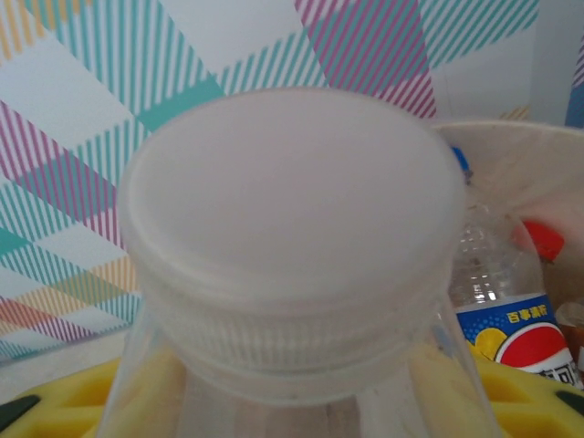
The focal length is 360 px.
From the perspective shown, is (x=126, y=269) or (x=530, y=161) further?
(x=126, y=269)

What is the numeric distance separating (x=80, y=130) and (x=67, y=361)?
0.557 metres

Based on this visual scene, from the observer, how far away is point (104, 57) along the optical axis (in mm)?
290

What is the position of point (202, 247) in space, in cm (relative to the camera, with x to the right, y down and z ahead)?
(-1.5, 0.5, 6.4)

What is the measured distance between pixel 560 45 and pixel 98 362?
0.803m

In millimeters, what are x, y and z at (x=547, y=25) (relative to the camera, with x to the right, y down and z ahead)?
(218, -164, 298)

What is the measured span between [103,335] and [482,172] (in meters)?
0.726

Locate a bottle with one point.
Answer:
[292, 201]

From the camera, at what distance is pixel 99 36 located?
276 mm

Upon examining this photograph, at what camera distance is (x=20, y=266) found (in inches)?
20.46

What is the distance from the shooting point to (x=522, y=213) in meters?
0.242

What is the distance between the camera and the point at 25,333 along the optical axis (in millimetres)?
701

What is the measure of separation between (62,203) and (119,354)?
13.87 inches

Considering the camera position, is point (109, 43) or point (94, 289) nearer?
point (109, 43)

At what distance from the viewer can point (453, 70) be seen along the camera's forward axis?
324 mm

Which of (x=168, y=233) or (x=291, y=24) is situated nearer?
(x=168, y=233)

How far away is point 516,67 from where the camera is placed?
0.326 metres

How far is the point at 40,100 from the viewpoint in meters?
0.315
